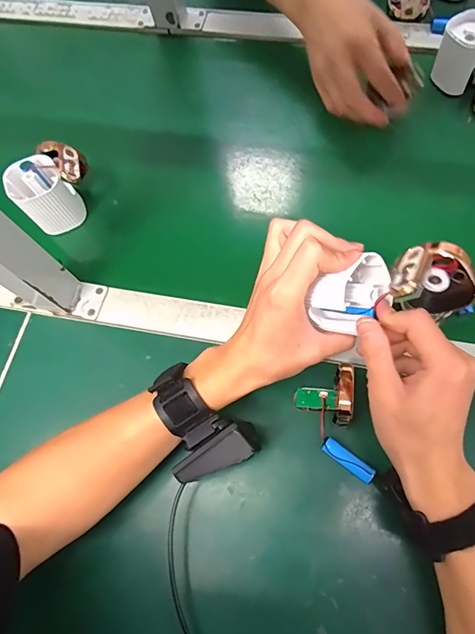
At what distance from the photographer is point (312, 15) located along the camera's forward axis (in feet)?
1.54

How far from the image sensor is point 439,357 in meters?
0.25

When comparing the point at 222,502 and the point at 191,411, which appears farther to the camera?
the point at 222,502

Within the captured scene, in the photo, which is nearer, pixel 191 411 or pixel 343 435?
pixel 191 411

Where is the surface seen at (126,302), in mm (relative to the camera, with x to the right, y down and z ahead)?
(-118, -14, 460)

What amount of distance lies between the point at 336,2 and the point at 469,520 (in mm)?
508

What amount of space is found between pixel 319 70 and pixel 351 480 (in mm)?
447

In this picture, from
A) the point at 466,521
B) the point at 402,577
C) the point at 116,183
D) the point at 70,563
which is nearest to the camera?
the point at 466,521

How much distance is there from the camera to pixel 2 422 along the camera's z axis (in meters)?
0.42

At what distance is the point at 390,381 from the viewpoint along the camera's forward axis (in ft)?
0.86

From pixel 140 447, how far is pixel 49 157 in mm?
335

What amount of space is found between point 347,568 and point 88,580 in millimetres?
217

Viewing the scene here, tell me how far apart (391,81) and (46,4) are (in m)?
0.55

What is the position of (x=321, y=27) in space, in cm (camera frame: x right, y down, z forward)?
(9.6, -32.1, 46.0)

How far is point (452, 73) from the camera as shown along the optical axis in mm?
480

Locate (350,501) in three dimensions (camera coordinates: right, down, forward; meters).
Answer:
(0.101, 0.163, 0.345)

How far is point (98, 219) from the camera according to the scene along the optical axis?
523 millimetres

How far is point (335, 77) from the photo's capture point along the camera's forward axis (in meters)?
0.45

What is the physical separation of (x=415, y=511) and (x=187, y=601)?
0.20 metres

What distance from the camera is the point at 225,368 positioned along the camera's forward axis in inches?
12.39

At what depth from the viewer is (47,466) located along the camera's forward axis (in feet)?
1.05

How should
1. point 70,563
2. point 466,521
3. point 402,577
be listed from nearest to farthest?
1. point 466,521
2. point 402,577
3. point 70,563

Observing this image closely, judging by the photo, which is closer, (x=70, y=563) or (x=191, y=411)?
(x=191, y=411)
